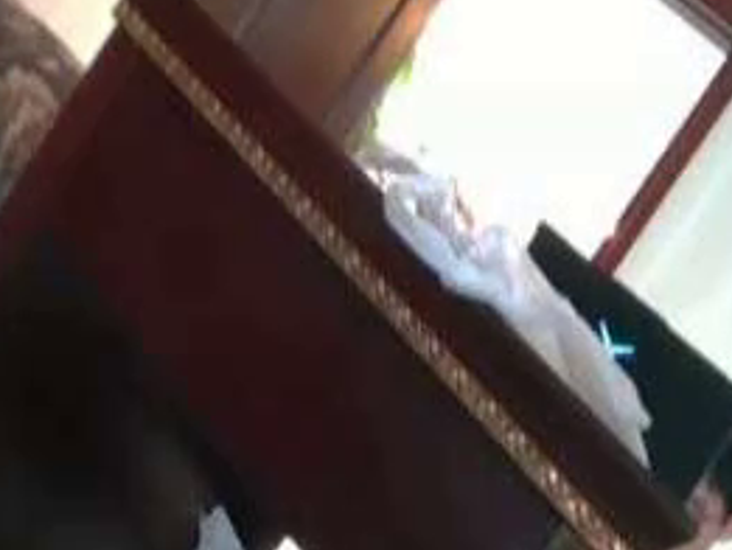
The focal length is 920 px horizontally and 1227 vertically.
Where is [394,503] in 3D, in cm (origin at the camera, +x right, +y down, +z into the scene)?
(1.6, 11.0, 59.6)

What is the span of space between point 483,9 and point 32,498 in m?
2.843

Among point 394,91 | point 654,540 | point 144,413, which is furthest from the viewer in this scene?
point 394,91

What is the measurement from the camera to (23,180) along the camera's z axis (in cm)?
67.6

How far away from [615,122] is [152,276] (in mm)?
2649

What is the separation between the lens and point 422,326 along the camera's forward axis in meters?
0.613

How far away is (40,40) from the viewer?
142.2cm

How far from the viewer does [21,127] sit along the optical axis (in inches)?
49.41

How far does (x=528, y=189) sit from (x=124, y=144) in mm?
2552

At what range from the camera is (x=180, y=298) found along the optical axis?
645mm

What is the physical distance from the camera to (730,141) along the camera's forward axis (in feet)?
9.885

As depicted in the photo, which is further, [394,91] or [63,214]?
[394,91]

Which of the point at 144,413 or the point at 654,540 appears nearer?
the point at 654,540

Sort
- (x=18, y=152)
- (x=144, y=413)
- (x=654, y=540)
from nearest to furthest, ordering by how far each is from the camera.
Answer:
(x=654, y=540)
(x=144, y=413)
(x=18, y=152)

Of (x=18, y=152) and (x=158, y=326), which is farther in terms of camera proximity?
(x=18, y=152)

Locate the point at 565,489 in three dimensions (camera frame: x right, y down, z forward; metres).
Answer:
(0.117, 0.098, 0.580)

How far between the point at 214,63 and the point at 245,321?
0.148 metres

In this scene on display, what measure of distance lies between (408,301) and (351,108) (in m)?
2.593

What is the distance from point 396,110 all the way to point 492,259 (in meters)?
2.705

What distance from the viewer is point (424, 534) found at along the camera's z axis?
1.932 ft

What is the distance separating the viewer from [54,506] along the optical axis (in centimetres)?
63.4

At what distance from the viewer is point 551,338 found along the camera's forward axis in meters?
0.612

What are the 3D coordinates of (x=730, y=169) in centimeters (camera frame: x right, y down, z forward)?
(107.2, -23.3, 299.9)
